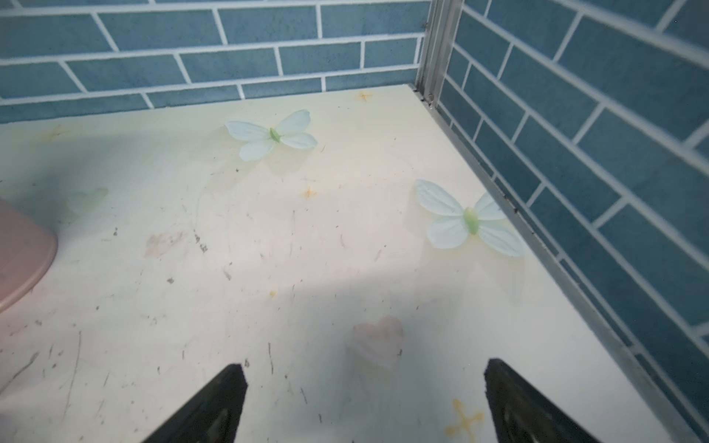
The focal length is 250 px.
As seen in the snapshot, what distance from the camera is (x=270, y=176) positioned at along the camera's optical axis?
10.40 inches

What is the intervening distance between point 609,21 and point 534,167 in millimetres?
120

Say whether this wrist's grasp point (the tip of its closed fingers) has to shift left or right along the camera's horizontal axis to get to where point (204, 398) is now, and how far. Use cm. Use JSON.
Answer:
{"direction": "left", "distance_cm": 4.7}

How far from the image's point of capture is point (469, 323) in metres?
0.184

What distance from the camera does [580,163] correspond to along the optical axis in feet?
0.746

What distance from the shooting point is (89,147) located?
28.2cm

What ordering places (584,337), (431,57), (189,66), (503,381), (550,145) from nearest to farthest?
(503,381)
(584,337)
(550,145)
(189,66)
(431,57)

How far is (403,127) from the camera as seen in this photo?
1.082 ft

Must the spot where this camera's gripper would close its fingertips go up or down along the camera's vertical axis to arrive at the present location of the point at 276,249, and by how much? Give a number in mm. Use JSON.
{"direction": "up", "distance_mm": 35}

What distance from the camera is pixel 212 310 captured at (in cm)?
17.9

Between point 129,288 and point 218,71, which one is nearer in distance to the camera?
point 129,288

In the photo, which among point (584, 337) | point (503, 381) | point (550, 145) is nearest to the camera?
point (503, 381)

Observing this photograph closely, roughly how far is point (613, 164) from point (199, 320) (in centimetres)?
33.9

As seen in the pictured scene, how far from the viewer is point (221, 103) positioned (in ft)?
1.147

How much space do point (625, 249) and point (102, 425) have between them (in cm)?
38.0

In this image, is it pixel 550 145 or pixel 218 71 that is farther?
pixel 218 71

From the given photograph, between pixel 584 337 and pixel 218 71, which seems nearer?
pixel 584 337

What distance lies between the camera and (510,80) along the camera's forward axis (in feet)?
0.947

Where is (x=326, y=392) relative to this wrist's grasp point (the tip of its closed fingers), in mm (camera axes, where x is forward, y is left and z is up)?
(58, 20, -43)

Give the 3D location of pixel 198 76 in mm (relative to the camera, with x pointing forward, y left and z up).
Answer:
(336, 216, 193)

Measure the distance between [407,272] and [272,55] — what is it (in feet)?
1.068

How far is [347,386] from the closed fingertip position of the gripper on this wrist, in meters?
0.073

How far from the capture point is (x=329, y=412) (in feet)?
0.483

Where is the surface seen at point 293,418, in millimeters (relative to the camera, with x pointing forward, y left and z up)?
(145, 38, -103)

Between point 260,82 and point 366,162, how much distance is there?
0.689 feet

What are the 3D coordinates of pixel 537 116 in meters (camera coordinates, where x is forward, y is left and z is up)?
(0.262, -0.189, 0.111)

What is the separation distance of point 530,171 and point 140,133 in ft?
1.499
